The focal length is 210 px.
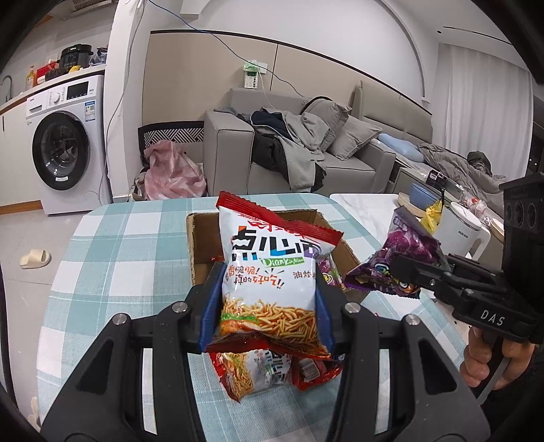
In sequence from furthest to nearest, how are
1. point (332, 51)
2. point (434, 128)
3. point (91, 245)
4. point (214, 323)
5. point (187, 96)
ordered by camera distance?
1. point (434, 128)
2. point (332, 51)
3. point (187, 96)
4. point (91, 245)
5. point (214, 323)

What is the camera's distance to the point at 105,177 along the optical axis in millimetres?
985

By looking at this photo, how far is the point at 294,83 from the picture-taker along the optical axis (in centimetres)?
156.8

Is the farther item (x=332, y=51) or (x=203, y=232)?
(x=332, y=51)

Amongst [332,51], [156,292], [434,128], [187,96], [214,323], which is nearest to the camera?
[214,323]

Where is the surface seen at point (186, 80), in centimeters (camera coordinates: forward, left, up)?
(128.9, 61.3, 101.5)

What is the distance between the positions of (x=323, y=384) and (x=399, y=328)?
20.4 cm

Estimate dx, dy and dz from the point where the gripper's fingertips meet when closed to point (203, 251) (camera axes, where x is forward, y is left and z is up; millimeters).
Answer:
(178, 95, -25)

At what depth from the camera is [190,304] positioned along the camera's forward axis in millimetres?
80

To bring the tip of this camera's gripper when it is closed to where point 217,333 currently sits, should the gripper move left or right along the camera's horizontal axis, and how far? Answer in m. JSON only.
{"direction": "left", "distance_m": 0.022}

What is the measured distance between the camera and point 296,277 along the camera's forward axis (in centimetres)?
9.7

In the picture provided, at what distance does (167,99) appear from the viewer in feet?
4.33

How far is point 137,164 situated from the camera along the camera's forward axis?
4.282 feet

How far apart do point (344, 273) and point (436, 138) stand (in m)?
3.59

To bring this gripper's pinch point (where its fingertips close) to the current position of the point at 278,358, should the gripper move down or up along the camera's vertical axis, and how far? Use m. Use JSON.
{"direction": "down", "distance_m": 0.110}

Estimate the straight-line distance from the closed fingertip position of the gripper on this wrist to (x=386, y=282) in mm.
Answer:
105

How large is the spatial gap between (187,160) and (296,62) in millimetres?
1259

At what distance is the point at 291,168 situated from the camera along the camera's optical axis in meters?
1.08

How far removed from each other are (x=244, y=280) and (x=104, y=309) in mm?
276

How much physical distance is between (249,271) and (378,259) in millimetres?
108

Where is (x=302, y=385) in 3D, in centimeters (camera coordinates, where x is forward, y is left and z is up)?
(17.4, -4.1, -19.4)

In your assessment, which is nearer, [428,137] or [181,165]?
[181,165]

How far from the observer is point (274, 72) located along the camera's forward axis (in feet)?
4.82

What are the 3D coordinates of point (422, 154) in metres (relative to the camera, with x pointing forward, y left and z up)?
(1.838, -1.784, 0.673)

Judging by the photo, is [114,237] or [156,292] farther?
[114,237]

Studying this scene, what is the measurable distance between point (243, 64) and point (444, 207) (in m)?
1.64

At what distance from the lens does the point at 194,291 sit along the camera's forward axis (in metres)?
0.09
